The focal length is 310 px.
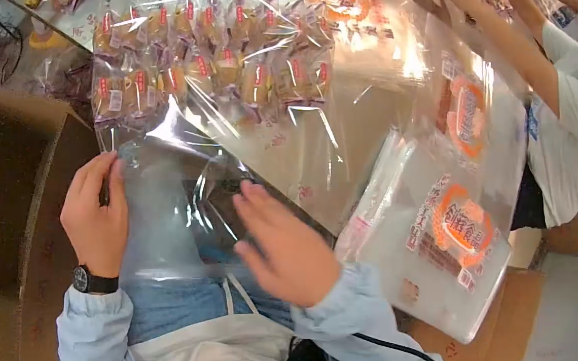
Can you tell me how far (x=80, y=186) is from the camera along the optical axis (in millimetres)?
283

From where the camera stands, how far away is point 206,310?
437 millimetres

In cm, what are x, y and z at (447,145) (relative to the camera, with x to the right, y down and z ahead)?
(32.0, -7.7, 57.0)

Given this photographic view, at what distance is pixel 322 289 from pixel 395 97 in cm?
38.0

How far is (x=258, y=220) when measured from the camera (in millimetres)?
342

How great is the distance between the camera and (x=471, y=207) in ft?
1.728

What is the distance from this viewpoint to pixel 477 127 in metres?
0.610

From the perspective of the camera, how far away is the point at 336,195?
478mm

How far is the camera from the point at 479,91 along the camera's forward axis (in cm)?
62.5

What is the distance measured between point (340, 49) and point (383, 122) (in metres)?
0.144

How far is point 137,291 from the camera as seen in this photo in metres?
0.398

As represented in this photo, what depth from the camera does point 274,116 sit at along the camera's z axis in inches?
17.73

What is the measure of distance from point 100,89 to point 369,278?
39.2 centimetres

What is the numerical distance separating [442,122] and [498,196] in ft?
0.822

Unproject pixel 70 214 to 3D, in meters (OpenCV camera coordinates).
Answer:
(-0.238, 0.033, 0.280)

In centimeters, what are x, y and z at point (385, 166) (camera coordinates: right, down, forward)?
(15.4, -2.4, 48.2)

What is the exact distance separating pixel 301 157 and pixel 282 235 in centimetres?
16.4
